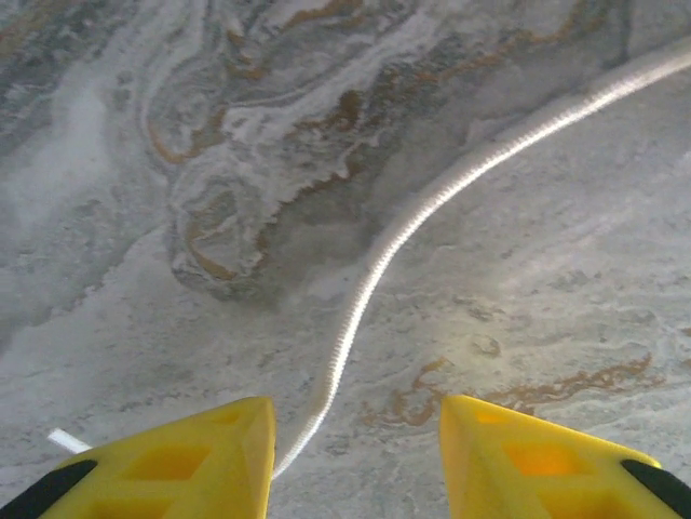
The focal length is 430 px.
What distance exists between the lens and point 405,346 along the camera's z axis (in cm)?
10.2

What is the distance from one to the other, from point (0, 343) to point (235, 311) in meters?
0.062

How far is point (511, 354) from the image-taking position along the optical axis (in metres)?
0.101

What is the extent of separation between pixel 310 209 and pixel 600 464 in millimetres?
68

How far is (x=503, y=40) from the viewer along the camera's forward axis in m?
0.078

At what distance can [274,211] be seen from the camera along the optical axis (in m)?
0.091

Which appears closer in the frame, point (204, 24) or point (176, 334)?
point (204, 24)

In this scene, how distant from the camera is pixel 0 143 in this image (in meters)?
0.088

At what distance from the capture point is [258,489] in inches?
3.17

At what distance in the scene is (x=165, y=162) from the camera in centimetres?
8.8

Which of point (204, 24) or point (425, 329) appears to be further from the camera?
point (425, 329)

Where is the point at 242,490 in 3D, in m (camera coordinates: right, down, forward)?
(-0.018, 0.038, 0.070)

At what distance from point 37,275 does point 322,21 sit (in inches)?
3.37

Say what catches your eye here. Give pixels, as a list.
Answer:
- lace (374,270)

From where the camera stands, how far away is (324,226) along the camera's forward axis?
0.301ft

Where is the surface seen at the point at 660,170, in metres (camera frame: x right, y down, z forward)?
(0.063, -0.018, 0.085)

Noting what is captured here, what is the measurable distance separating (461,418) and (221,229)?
0.062 metres
